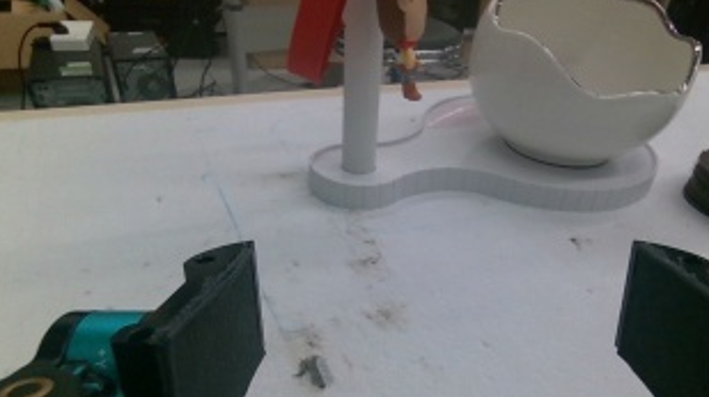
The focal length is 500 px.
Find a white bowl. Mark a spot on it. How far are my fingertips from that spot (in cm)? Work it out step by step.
Where the fingertips would meet: at (439, 299), depth ≈ 11.4 cm
White bowl: at (583, 63), depth ≈ 35.7 cm
Ahead = object depth - fingertip depth = 35.7 - 11.4 = 24.3 cm
Right of the fingertips ≈ 12.5 cm
Down from the fingertips ≈ -15.4 cm
Distance = √(ahead² + right² + down²) = √(24.3² + 12.5² + (-15.4)²) = 31.4 cm
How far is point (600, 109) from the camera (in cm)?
27.1
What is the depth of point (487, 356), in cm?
20.3
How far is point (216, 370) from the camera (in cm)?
8.1
